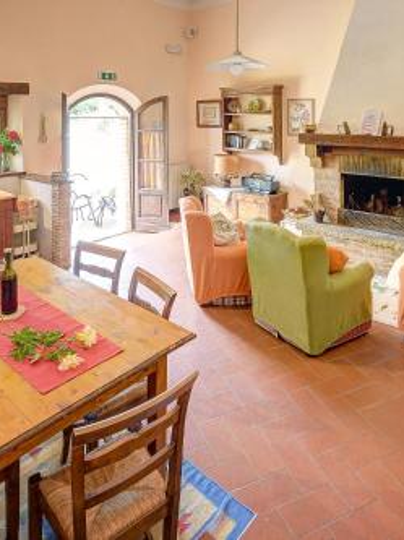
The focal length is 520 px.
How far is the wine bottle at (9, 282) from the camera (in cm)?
244.5
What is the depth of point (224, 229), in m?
5.12
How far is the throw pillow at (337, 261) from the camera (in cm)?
407.0
